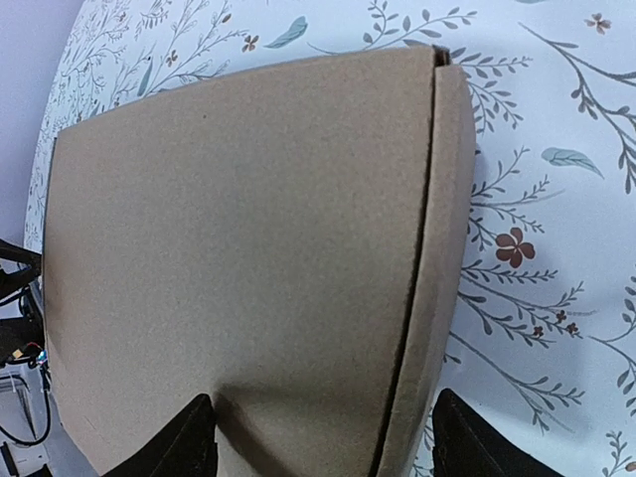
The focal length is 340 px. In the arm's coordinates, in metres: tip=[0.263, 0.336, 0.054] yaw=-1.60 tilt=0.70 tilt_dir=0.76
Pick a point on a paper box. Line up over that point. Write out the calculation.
Paper box: pixel (229, 248)
Where the gripper would land: (323, 411)
Error right in the picture ≈ -0.017 m
Error up in the picture ≈ 0.051 m
Picture right, in the arm's axes = (cos(yaw), sin(yaw)) = (cos(-1.60), sin(-1.60)) = (-0.029, -1.000)
Picture up, in the arm's axes = (-sin(yaw), cos(yaw)) = (1.000, -0.029)
Move = error right · picture right + error up · picture up = -0.017 · (-0.029, -1.000) + 0.051 · (1.000, -0.029) = (0.051, 0.016) m
New position = tip + move = (0.263, 0.336) + (0.051, 0.016) = (0.314, 0.352) m
Distance to move = √(0.051² + 0.016²) = 0.053 m
Lined up to begin with (within 0.02 m)? 0.053 ≥ 0.02, so no
